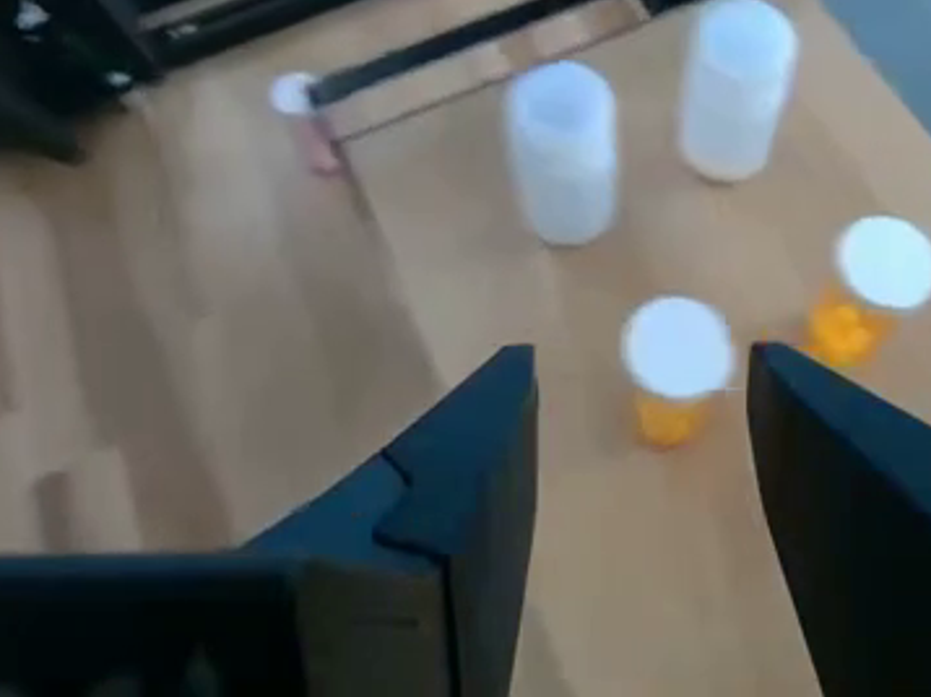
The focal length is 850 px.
The estimated width of the white cap located at x=677, y=339 is 3 cm.
The white cap located at x=677, y=339 is at a depth of 21 cm.
